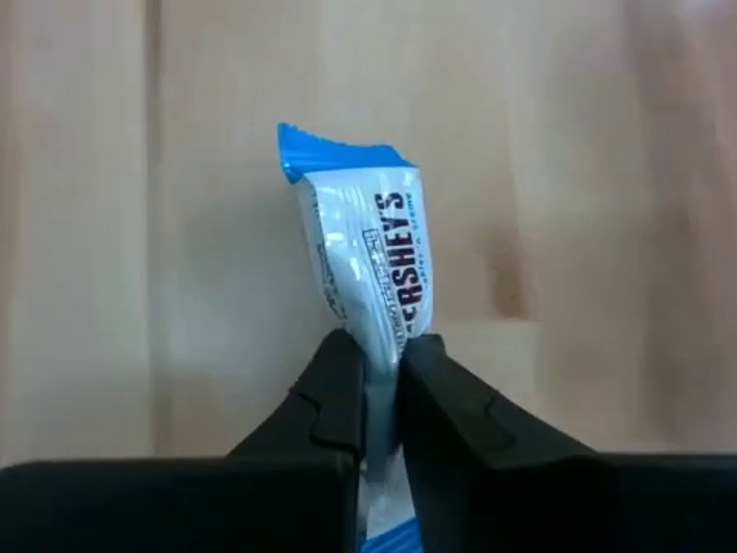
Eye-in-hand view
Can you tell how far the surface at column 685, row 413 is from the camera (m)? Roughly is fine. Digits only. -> 0.11
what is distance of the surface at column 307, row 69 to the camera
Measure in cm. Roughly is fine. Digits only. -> 11
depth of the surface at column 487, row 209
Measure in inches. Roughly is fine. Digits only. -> 4
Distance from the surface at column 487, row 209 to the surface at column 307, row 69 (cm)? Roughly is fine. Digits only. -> 5
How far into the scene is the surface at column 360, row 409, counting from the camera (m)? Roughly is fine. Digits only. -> 0.07
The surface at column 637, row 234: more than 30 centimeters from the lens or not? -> No
